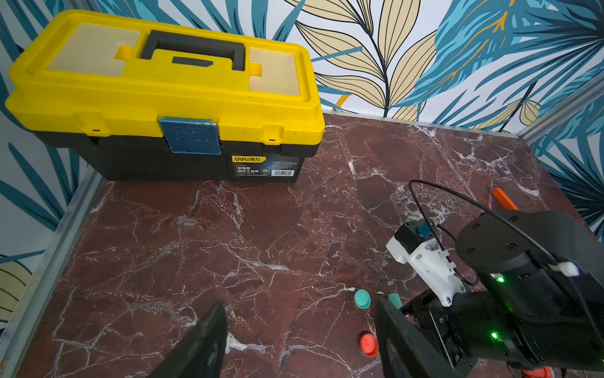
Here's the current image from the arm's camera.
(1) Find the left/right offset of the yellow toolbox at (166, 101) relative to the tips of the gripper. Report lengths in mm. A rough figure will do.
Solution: 158 mm to the left
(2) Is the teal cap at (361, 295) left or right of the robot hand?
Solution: right
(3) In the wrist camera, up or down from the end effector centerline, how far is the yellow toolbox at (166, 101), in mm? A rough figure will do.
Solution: 61 mm up
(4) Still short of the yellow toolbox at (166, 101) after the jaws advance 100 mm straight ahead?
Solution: yes
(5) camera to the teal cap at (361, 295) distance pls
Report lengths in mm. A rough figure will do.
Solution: 349 mm
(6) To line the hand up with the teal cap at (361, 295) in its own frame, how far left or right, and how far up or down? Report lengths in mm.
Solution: 99 mm to the right, 218 mm down
